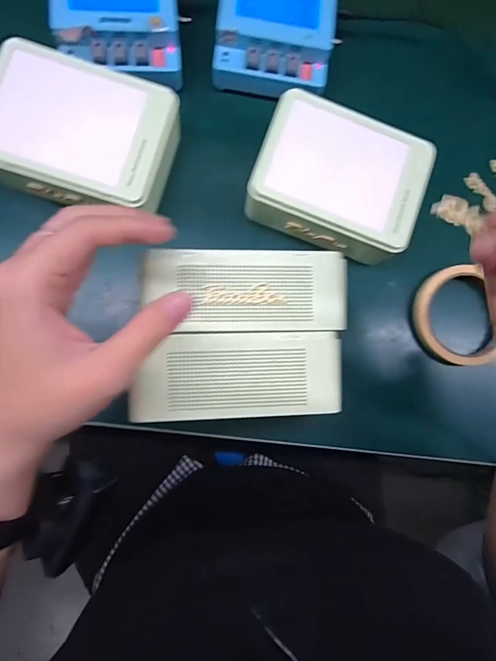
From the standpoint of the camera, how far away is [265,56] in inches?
13.49

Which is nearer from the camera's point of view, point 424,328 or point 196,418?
point 196,418

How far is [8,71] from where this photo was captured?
0.298 m

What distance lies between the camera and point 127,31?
32.0 cm

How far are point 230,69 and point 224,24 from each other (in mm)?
32

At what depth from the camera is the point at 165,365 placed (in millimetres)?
238

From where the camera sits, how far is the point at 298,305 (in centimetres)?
25.1

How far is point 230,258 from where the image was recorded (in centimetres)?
25.0

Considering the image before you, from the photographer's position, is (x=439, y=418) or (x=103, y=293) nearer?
(x=103, y=293)

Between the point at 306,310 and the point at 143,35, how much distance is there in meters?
0.279

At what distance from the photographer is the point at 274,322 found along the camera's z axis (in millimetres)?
248

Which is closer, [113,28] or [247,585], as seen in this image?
[113,28]

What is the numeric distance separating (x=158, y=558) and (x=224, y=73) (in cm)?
47.0

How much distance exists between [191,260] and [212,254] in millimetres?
15

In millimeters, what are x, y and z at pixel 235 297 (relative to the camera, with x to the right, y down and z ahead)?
(-8, -21, 246)

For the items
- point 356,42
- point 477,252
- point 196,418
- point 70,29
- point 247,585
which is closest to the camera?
point 477,252

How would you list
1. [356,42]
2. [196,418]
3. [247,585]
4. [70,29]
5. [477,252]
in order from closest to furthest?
[477,252] → [196,418] → [70,29] → [247,585] → [356,42]

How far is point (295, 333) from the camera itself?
0.815 feet

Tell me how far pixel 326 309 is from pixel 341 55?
0.382m

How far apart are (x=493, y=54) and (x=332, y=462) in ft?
1.730

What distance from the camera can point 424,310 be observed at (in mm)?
358

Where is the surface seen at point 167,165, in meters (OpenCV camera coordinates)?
(-0.075, -0.153, 0.353)

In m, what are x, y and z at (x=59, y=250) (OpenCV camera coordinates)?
(-0.082, -0.035, 0.165)
